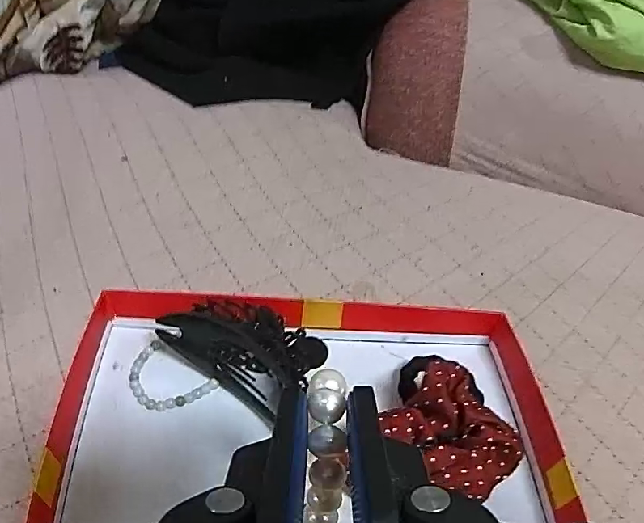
What's the distance between the red dotted scrunchie at column 454, row 428 and the red-rimmed white tray at column 417, row 317 (cm)? -> 9.1 centimetres.
distance from camera to the point at column 616, row 122 (cm)? -> 49.8 centimetres.
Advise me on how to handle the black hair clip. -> Grip it gently around its solid body and avoid pressing on the delicate decorative part.
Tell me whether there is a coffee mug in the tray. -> No, there isn't.
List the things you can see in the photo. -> A red-rimmed white tray holds a black hair clip, a pale beaded bracelet, a string of larger pearly beads and a dotted scrunchie, with fabrics and a cushion behind it on a quilted surface.
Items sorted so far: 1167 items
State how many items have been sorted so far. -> So far, 1167 items have been sorted.
